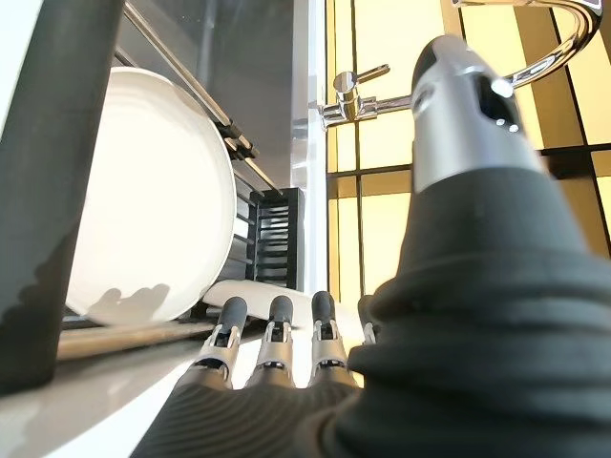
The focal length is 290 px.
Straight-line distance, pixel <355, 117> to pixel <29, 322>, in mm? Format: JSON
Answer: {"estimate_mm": 573}
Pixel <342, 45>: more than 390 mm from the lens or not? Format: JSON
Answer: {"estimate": true}
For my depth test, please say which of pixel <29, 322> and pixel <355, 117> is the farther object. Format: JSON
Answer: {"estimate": "pixel <355, 117>"}
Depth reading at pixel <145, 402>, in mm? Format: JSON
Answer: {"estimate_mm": 155}
